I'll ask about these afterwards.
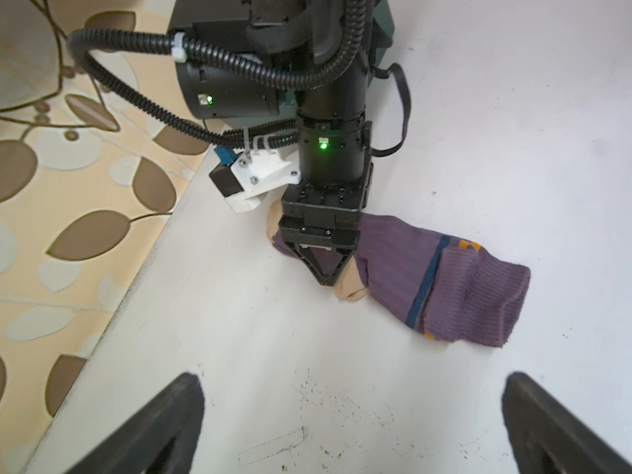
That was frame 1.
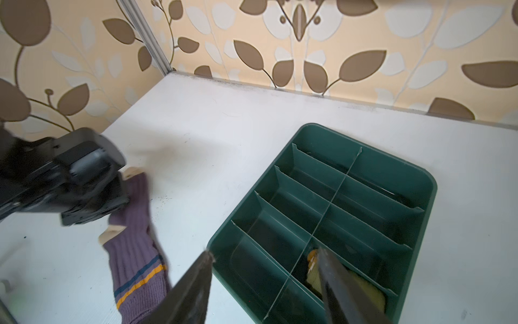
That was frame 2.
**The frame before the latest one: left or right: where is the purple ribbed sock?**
right

